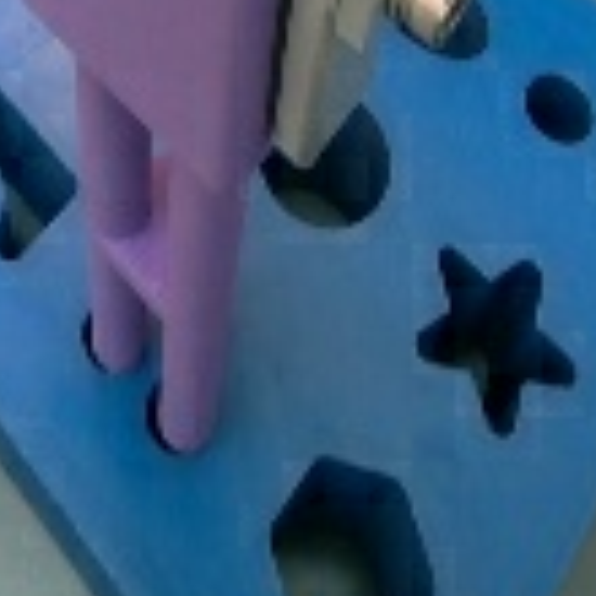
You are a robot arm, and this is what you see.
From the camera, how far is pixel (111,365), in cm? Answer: Roughly 23.5 cm from the viewpoint.
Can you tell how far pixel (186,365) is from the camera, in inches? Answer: 7.7 in from the camera.
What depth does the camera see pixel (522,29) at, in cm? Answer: Maybe 30.6 cm.
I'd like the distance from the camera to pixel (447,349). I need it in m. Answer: Depth: 0.295 m.
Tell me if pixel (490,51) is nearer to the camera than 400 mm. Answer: yes
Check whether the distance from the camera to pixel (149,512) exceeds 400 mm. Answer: no
